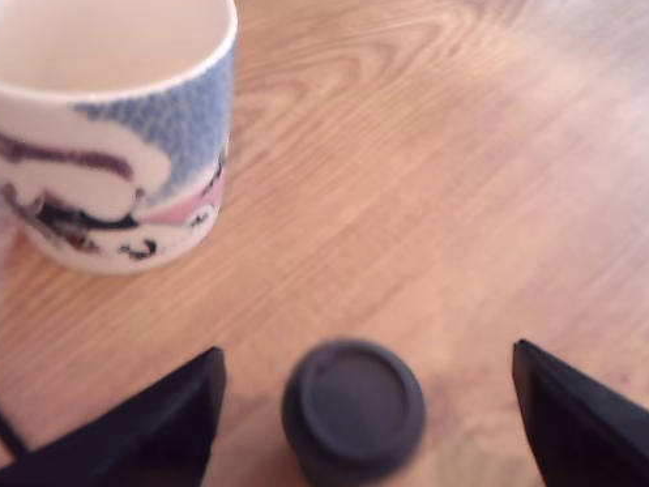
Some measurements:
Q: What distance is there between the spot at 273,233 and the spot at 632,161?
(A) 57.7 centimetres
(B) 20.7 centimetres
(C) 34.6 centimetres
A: B
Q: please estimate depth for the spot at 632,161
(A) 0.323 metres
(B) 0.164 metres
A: A
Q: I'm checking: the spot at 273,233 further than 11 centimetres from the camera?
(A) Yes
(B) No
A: A
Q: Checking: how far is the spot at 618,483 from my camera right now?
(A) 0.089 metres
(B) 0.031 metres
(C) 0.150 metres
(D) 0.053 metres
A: A
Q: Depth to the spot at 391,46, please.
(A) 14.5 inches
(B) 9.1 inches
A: A
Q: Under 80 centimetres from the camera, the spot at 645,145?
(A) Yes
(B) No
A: A
